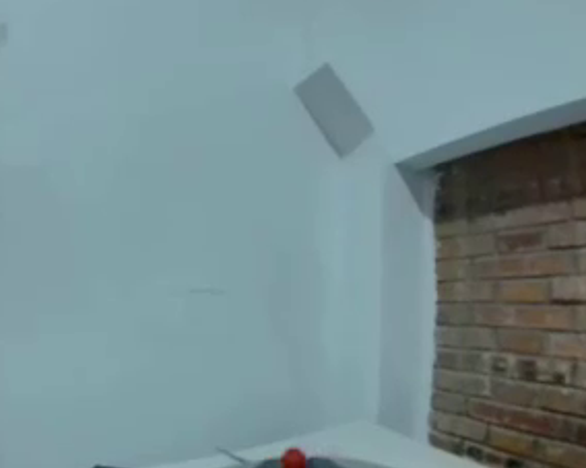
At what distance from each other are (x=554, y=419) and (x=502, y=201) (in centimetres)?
49.9

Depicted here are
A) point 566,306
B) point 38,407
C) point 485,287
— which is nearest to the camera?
point 38,407

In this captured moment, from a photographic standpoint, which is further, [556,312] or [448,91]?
[448,91]

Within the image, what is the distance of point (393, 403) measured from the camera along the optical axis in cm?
65.7

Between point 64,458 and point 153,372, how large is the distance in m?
0.235

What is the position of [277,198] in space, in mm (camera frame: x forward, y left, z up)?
(751, 36, 84)

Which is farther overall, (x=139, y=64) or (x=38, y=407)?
(x=139, y=64)

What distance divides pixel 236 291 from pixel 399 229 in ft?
1.380

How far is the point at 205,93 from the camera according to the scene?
691 mm

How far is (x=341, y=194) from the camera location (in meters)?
0.853

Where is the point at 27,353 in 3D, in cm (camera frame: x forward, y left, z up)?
(39.8, 45.0, -17.9)

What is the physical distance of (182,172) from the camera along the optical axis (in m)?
0.629

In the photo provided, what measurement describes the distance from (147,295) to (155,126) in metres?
0.344

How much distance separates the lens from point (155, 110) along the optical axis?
24.33 inches

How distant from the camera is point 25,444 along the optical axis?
1.144ft

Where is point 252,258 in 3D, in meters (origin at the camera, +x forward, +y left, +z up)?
(0.683, 0.088, -0.053)

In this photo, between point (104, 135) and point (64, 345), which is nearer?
point (64, 345)

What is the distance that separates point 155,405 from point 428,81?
93.7 centimetres

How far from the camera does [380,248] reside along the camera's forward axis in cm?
72.1

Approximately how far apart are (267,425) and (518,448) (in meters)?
0.583

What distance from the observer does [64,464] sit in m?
0.373

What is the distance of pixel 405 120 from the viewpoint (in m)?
0.763

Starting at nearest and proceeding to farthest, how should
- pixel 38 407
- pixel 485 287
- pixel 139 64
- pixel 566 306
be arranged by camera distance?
pixel 38 407 → pixel 566 306 → pixel 139 64 → pixel 485 287
